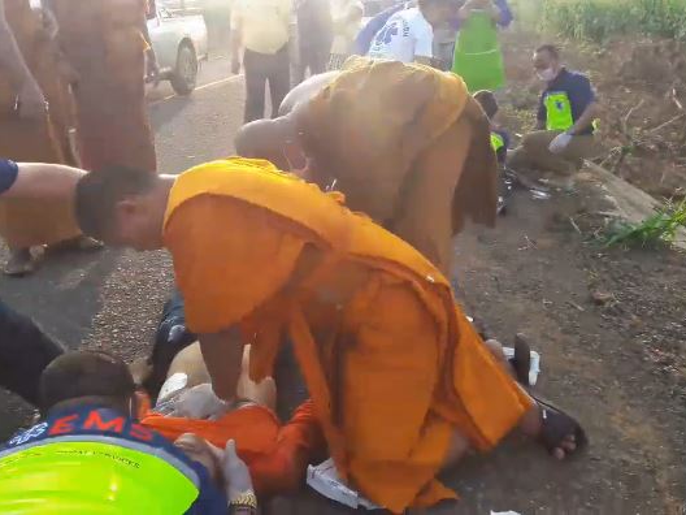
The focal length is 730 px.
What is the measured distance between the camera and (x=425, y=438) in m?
2.07

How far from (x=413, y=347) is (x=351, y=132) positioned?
0.71 metres

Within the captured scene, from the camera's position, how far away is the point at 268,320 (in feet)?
6.55

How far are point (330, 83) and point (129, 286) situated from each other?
1655 mm

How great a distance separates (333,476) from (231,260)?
71cm

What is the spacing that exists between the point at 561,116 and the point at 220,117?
3.45m

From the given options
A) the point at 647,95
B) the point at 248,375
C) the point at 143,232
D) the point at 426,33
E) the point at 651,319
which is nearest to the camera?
the point at 143,232

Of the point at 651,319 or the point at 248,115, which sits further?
the point at 248,115

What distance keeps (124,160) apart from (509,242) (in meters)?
2.08

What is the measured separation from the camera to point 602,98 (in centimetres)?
805

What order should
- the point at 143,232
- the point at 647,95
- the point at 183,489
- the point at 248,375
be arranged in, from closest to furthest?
1. the point at 183,489
2. the point at 143,232
3. the point at 248,375
4. the point at 647,95

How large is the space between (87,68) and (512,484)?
262 centimetres

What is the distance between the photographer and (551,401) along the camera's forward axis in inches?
100.0

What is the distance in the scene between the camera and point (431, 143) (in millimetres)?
2328

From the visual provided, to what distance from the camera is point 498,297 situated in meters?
3.34

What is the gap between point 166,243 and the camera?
1.85 meters

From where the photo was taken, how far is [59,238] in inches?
140

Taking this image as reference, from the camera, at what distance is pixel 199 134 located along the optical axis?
251 inches

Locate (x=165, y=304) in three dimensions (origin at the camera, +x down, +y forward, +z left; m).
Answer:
(0.20, 3.06, 0.75)

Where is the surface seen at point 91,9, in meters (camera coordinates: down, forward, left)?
(-1.11, 3.26, 1.13)

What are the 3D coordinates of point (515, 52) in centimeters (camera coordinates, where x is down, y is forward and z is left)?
(-306, 1096, -257)

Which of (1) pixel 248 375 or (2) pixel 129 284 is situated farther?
(2) pixel 129 284

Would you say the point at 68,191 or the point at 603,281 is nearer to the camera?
the point at 68,191
